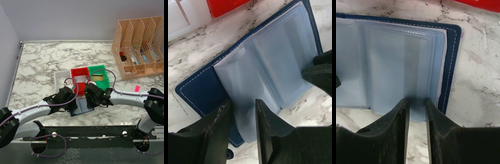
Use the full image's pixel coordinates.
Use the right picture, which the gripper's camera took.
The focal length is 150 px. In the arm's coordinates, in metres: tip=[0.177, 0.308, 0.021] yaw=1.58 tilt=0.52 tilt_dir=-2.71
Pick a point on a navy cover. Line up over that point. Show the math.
Navy cover: pixel (451, 61)
Where the gripper would land: (417, 101)
Gap right in the image ≈ 0.031 m
Gap up in the image ≈ 0.042 m
Image right, in the arm's axes = (cos(yaw), sin(yaw)) = (cos(1.58), sin(1.58)) = (-0.009, 1.000)
Image up, in the arm's axes = (-sin(yaw), cos(yaw)) = (-1.000, -0.009)
Move = gap right * image right + gap up * image up = 0.031 * (-0.009, 1.000) + 0.042 * (-1.000, -0.009) = (-0.042, 0.031) m
Goal = tip + move = (0.177, 0.308) + (-0.042, 0.031) = (0.135, 0.339) m
Length of the move = sqrt((-0.042)^2 + 0.031^2) = 0.052 m
Lined up to begin with (within 0.02 m)? 0.052 >= 0.02, so no
